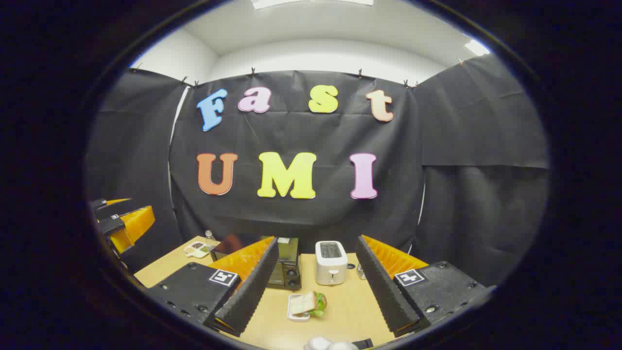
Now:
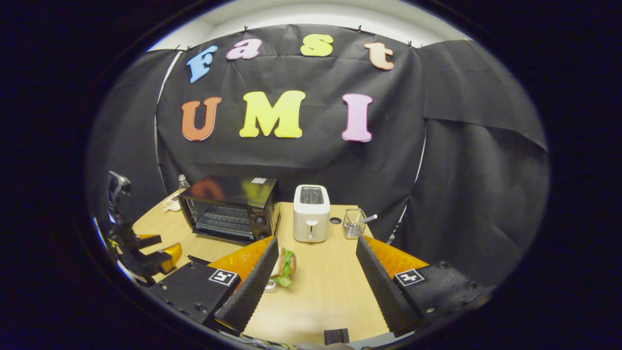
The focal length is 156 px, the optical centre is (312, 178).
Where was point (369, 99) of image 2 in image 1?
[373, 157]
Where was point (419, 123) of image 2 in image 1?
[418, 173]
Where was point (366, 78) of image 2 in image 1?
[370, 134]
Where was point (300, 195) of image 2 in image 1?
[320, 250]
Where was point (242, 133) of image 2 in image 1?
[260, 193]
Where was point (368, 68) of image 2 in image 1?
[370, 122]
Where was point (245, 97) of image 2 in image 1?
[260, 157]
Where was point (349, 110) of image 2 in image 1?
[356, 170]
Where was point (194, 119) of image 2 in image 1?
[210, 173]
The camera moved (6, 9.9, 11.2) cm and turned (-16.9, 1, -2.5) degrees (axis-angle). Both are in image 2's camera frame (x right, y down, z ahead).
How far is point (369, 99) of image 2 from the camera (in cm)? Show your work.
Match in image 1: (373, 157)
Lens distortion: too large to triangulate
Depth by eye ≈ 69.9 cm
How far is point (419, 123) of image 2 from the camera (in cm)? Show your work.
Match in image 1: (418, 173)
Lens distortion: too large to triangulate
Depth by eye ≈ 73.3 cm
